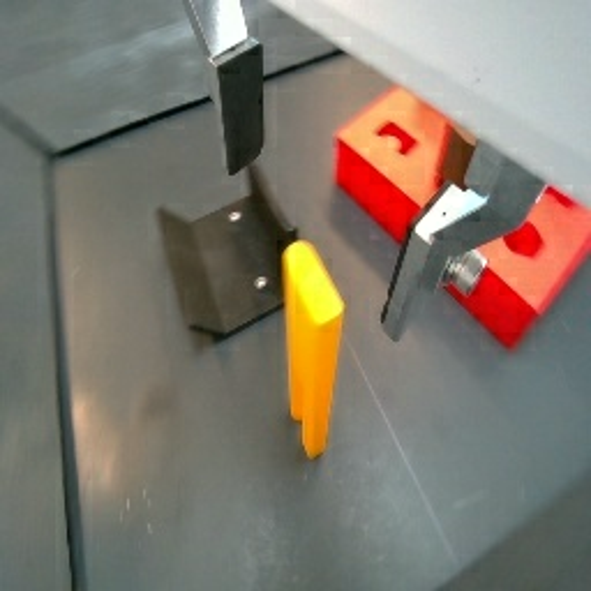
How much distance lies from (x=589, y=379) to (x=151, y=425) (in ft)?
1.233

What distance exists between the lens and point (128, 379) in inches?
12.83

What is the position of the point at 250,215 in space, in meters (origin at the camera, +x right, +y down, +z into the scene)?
(-0.042, -0.068, 0.399)

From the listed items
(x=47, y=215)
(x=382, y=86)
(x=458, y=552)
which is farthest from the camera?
(x=382, y=86)

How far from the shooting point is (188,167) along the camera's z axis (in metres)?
0.451

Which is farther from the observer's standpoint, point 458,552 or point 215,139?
point 215,139

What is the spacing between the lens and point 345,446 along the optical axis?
0.292 m

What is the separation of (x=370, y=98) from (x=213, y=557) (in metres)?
0.455

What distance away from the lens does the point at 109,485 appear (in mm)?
285

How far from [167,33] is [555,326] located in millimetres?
526

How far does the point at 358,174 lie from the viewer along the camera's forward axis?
386 mm

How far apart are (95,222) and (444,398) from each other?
39.4 cm

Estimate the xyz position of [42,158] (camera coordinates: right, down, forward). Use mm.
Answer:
(-317, -135, 461)

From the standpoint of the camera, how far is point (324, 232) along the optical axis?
394 mm

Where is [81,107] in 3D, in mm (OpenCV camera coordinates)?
(-270, -187, 467)

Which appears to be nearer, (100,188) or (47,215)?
(47,215)

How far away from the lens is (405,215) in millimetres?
357

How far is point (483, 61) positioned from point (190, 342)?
31.0 centimetres

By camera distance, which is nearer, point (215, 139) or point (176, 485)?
point (176, 485)

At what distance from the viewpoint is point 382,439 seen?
0.292m

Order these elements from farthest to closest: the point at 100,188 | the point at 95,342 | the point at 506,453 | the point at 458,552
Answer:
the point at 100,188 → the point at 95,342 → the point at 506,453 → the point at 458,552

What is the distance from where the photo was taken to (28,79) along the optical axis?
1.470ft

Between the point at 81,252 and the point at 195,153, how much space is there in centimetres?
16.2
